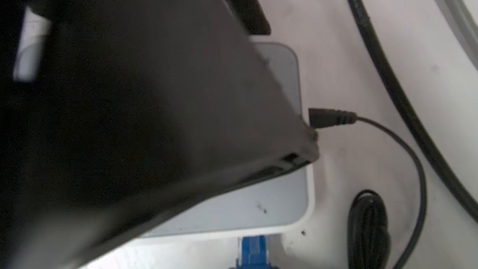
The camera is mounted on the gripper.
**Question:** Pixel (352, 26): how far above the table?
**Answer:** 0.000m

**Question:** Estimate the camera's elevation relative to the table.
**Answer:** 0.110m

